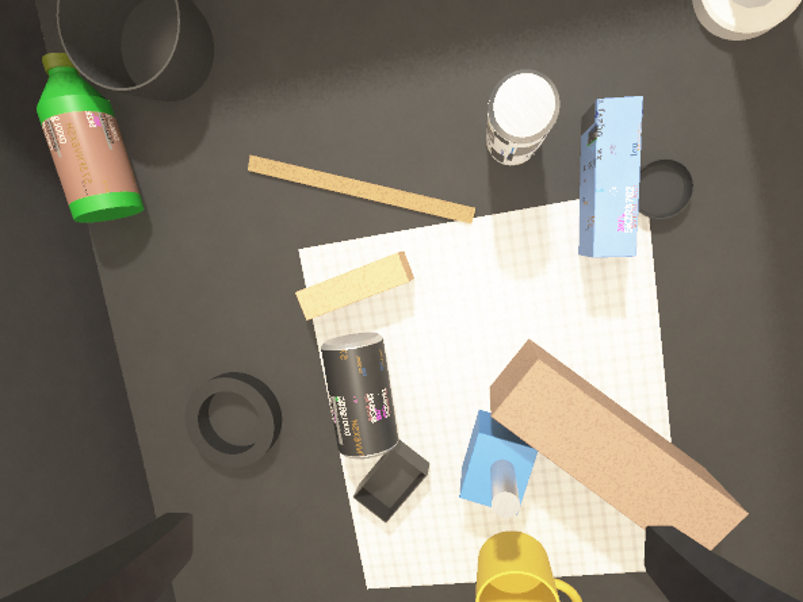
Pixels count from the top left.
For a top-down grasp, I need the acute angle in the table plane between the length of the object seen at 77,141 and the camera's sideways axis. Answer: Around 75 degrees.
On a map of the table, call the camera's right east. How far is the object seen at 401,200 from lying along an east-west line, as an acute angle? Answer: Around 13 degrees.
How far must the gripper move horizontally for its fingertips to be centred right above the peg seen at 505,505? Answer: Around 16.2 centimeters.
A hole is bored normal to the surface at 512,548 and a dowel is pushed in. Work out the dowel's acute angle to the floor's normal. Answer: Around 88 degrees.
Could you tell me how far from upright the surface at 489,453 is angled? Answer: Around 89 degrees.
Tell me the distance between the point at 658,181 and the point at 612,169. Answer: Around 9.0 centimeters.
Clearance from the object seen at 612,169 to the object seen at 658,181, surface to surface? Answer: Around 0.8 centimeters.
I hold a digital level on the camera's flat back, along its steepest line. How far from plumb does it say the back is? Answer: Around 79 degrees.
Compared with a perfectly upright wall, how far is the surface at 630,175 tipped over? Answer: Around 90 degrees.
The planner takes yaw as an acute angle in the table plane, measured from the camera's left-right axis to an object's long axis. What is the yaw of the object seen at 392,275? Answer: Around 21 degrees.
